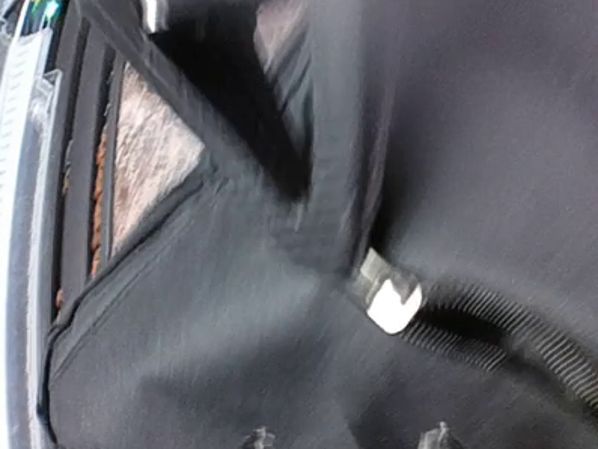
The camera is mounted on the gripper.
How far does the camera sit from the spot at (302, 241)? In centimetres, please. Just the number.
11
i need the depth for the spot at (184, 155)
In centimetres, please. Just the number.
30
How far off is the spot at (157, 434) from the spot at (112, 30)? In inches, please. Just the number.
5
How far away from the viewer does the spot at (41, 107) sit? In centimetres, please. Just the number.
35
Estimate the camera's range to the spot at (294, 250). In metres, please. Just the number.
0.11
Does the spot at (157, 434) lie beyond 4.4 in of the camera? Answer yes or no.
yes
